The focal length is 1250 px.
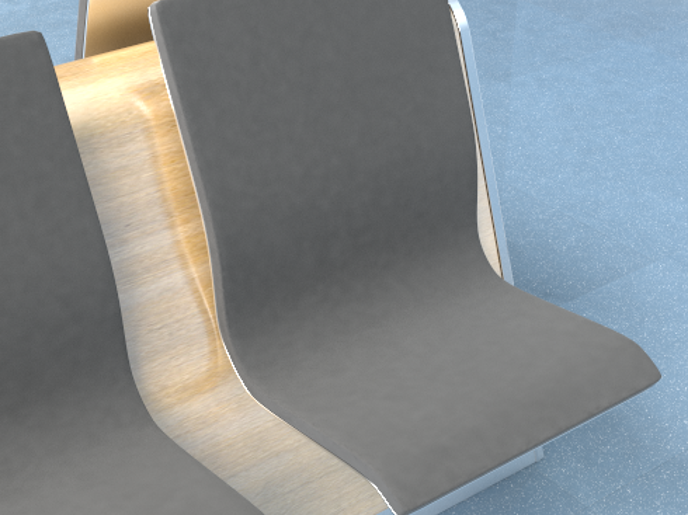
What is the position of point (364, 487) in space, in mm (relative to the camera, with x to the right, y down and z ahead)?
(34, 379, 2029)

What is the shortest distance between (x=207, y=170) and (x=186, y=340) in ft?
0.85

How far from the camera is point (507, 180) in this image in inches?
127

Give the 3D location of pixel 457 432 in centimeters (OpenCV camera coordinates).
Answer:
(15, 24, 166)

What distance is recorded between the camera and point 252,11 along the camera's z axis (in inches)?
69.6

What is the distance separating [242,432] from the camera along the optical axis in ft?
6.19

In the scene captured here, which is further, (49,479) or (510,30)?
(510,30)

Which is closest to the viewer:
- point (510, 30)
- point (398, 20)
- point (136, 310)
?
point (136, 310)

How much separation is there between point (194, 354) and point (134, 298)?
0.13 meters

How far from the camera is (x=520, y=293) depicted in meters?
2.01

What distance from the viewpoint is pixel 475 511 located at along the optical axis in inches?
83.8

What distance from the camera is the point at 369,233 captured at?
6.32 feet

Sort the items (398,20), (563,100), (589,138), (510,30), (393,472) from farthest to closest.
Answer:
(510,30)
(563,100)
(589,138)
(398,20)
(393,472)

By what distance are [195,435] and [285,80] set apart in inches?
21.1

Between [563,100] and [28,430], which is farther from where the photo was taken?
[563,100]

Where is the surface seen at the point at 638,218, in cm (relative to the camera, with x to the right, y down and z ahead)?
(71, -9, 304)

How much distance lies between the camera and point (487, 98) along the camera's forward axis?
3663mm

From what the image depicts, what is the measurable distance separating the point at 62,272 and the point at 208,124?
0.96 feet

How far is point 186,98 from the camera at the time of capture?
67.5 inches

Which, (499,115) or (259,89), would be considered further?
(499,115)

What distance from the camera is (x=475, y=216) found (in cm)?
206

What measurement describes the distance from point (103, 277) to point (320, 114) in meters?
0.41

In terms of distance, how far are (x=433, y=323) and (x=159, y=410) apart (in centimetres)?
45
